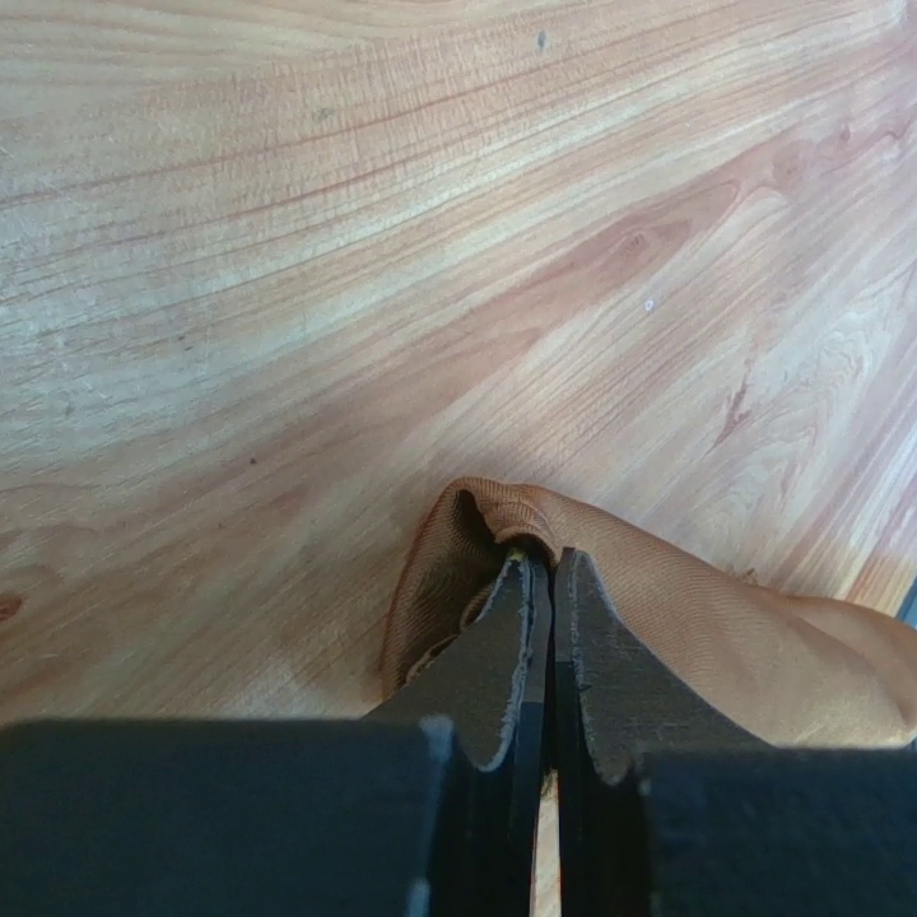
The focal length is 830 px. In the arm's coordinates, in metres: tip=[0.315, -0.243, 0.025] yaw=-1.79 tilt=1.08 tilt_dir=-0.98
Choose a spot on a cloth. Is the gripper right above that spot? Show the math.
Cloth: at (808, 666)
Where the gripper would land: (481, 553)
Offset right in the image ≈ 0.097 m
Offset up in the image ≈ -0.049 m
Image right, in the arm's axes = (cos(yaw), sin(yaw)) = (cos(-1.79), sin(-1.79)) = (-0.217, -0.976)
Image up, in the arm's axes = (-sin(yaw), cos(yaw)) = (0.976, -0.217)
Move = offset right * image right + offset up * image up = 0.097 * (-0.217, -0.976) + (-0.049) * (0.976, -0.217) = (-0.069, -0.084) m
New position = tip + move = (0.315, -0.243) + (-0.069, -0.084) = (0.246, -0.327) m
Distance to move = sqrt((-0.069)^2 + (-0.084)^2) = 0.109 m
Lined up (within 0.02 m)? 0.109 >= 0.02, so no
